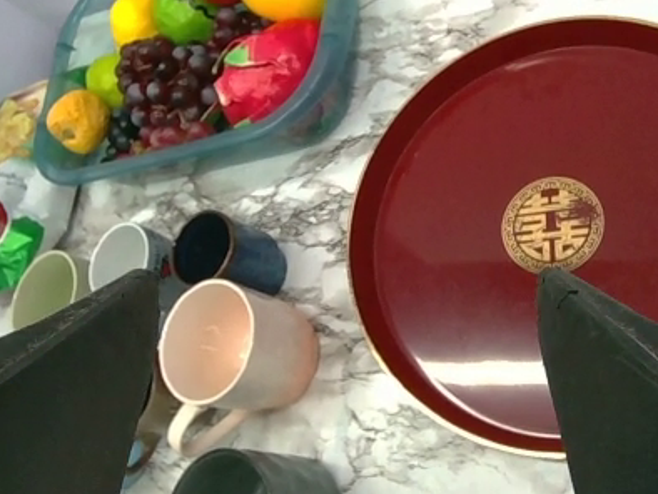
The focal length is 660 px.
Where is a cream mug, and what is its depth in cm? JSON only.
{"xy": [231, 334], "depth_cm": 51.5}
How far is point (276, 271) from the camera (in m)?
0.54
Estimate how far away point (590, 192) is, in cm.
44.5
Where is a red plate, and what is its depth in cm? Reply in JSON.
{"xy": [603, 147], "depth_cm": 45.2}
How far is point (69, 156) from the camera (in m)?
0.67
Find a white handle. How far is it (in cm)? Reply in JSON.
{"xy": [176, 443], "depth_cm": 45.7}
